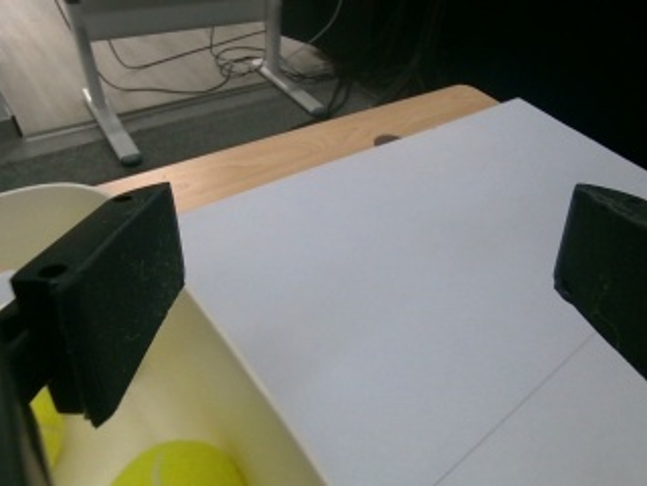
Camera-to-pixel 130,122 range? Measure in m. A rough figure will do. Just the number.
1.69
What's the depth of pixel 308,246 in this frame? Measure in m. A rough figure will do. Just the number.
0.39
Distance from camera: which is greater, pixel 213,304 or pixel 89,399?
pixel 213,304
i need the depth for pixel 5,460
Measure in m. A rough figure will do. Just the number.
0.04
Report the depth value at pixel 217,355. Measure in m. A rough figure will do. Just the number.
0.17
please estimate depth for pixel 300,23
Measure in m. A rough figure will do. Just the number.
1.98
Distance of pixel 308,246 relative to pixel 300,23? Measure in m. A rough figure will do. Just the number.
1.88
